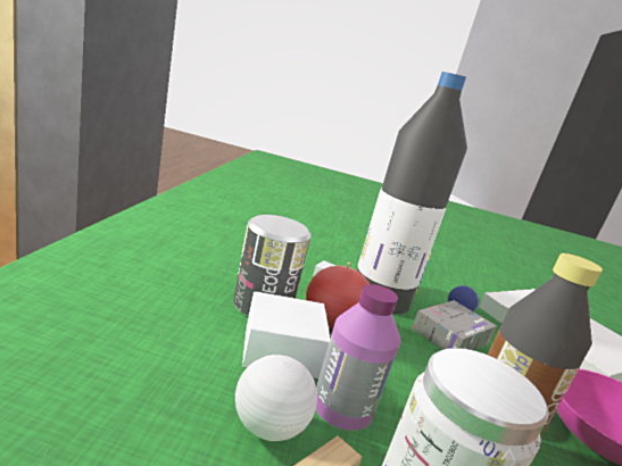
From the lens, the box at 454,326 is about 572 mm away.
The ball at 464,297 has a depth from the camera of 654 mm.
The bowl at 615,419 is at a depth of 503 mm.
The difference in camera distance, the point at 597,392 minus the point at 502,396, is 264 mm.
The image puts the point at 303,464 at a depth of 331 mm.
The nearer to the camera, of the point at 264,222 and the point at 540,294, is the point at 540,294.
